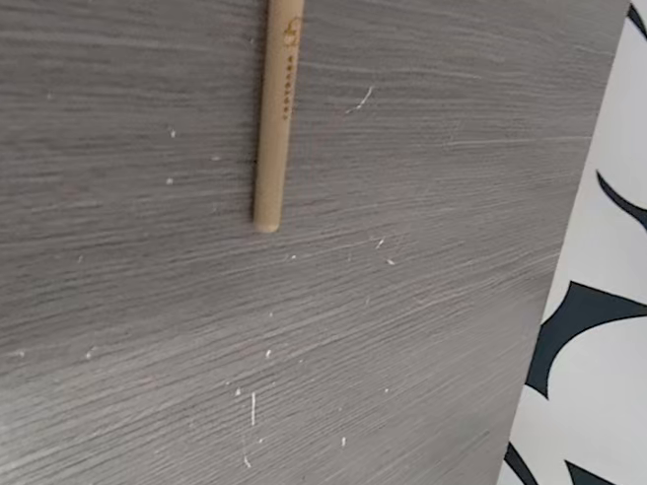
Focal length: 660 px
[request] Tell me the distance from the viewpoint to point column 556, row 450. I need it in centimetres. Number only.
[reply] 67.1
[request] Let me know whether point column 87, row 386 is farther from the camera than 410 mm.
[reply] No.
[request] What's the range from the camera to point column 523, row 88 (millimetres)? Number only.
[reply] 433
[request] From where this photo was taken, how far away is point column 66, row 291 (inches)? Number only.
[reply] 7.9
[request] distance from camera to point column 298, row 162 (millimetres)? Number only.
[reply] 275
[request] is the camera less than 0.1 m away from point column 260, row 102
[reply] No.
